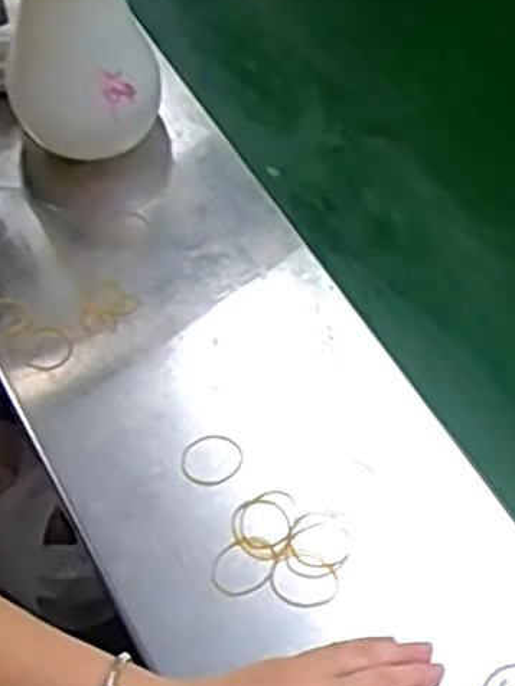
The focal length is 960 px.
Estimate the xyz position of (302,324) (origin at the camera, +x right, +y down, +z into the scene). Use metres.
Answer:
(0.031, -0.011, 0.658)

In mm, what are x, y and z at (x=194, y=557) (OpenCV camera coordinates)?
(-37, 125, 552)

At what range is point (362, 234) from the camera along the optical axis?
2.408 feet

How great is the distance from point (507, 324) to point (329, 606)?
279mm

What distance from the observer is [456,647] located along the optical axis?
51.9 centimetres

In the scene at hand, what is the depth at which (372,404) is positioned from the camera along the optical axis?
2.066 feet

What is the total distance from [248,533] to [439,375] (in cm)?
19.9

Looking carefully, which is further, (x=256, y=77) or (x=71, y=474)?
(x=256, y=77)

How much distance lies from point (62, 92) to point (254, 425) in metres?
0.294

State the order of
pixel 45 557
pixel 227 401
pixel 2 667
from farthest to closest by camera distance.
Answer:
pixel 45 557 → pixel 227 401 → pixel 2 667

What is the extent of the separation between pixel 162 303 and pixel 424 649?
0.979 feet

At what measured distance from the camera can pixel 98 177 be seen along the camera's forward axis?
747 mm

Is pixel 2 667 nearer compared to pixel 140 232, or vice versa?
pixel 2 667

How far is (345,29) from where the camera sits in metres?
0.919

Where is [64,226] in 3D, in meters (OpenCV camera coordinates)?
(-0.134, -0.079, 0.704)

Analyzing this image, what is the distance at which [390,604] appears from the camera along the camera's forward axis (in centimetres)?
53.4

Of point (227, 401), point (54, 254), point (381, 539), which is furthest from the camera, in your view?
point (54, 254)

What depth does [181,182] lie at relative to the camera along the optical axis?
0.741m

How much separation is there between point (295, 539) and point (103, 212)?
0.305 m

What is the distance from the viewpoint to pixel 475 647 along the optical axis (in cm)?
51.9

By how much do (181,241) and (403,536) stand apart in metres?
0.271

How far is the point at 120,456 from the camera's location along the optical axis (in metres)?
0.600
